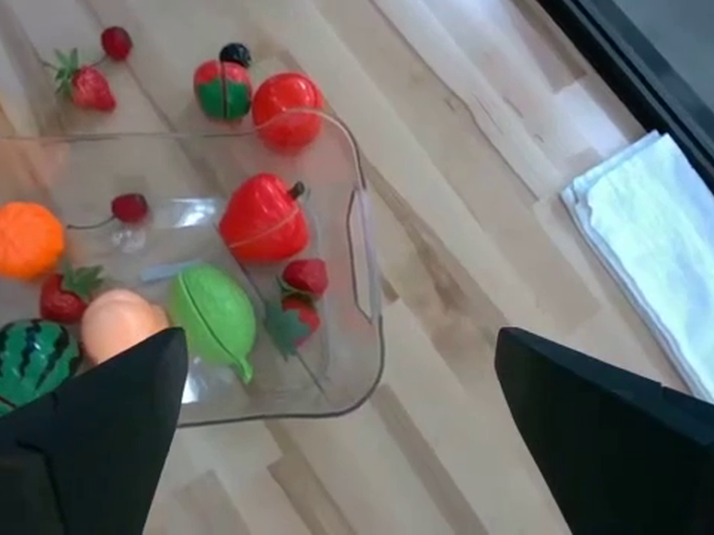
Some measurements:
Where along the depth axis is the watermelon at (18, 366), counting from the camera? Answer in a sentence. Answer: The estimated depth of the watermelon at (18, 366) from the camera is 0.248 m.
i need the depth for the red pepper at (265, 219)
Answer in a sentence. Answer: The camera is separated from the red pepper at (265, 219) by 0.304 m.
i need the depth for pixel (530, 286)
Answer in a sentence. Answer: The depth of pixel (530, 286) is 0.387 m.
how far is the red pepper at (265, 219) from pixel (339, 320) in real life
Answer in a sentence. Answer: From pixel (339, 320) to the red pepper at (265, 219) it is 0.095 m.
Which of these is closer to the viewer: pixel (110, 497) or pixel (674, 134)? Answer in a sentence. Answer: The nearer to the camera, of pixel (110, 497) and pixel (674, 134), is pixel (110, 497).
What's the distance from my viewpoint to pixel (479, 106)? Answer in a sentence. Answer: Pixel (479, 106) lies at roughly 0.419 m from the camera.
